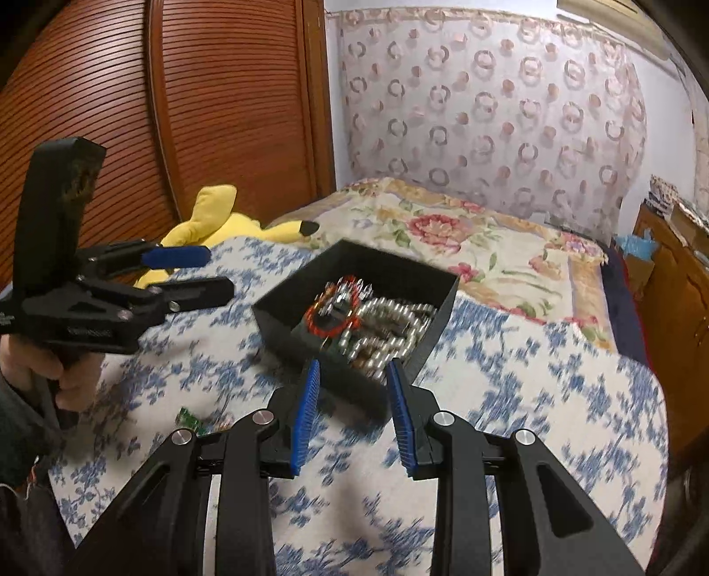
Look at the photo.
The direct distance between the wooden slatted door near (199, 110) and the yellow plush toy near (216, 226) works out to 467 mm.
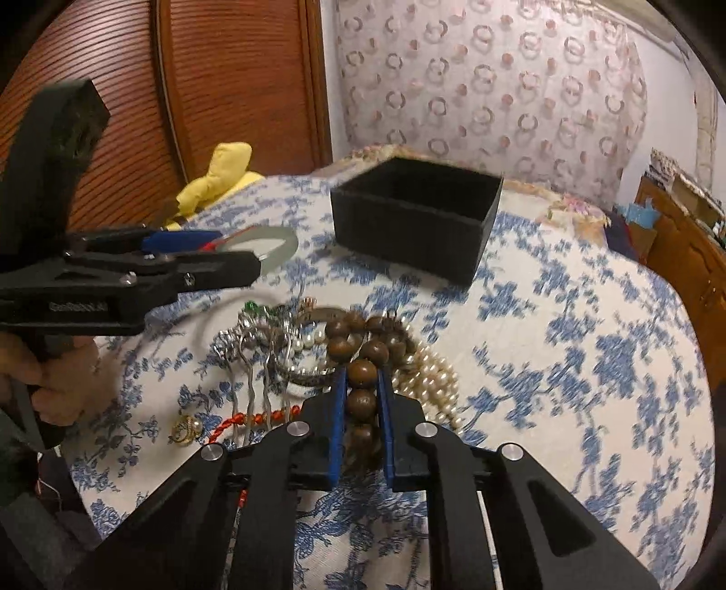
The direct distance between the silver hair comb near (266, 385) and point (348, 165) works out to 1212 mm.
